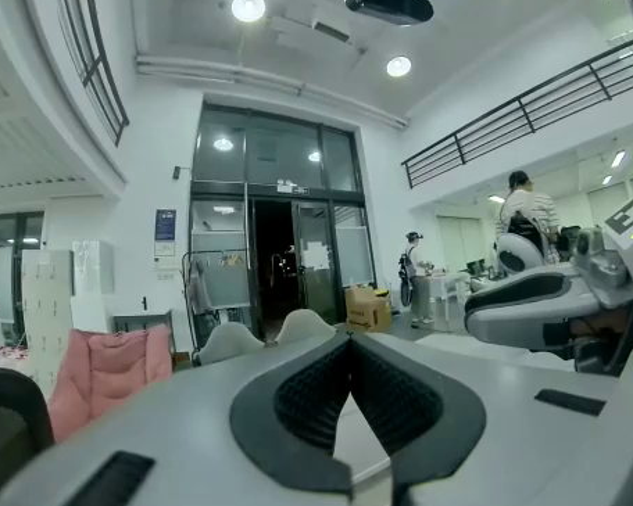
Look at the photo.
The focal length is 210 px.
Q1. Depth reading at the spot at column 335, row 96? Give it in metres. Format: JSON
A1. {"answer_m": 3.92}

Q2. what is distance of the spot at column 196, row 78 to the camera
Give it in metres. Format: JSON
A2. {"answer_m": 2.82}

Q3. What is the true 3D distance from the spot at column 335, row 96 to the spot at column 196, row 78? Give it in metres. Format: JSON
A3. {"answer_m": 2.86}

